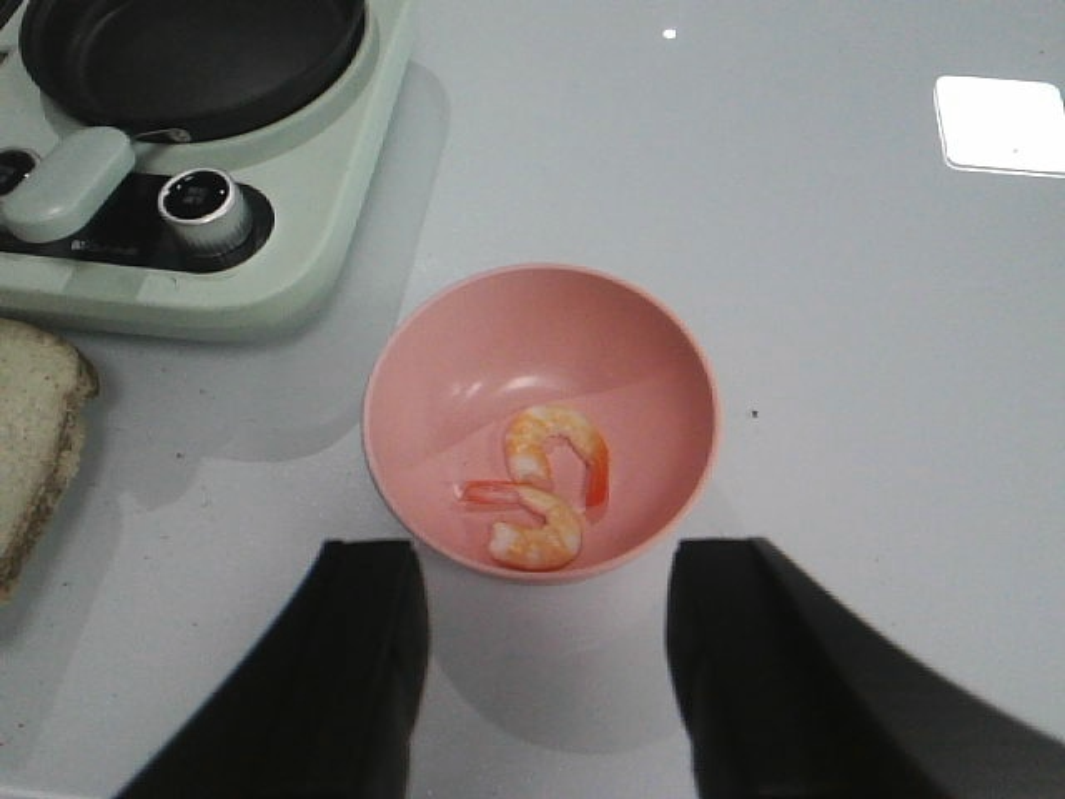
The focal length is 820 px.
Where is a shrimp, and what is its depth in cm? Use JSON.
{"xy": [526, 548], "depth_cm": 31.6}
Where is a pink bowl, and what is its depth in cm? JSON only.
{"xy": [530, 333], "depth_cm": 35.6}
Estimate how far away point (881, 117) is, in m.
0.465
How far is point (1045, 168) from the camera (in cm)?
44.2
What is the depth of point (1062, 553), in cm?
33.5
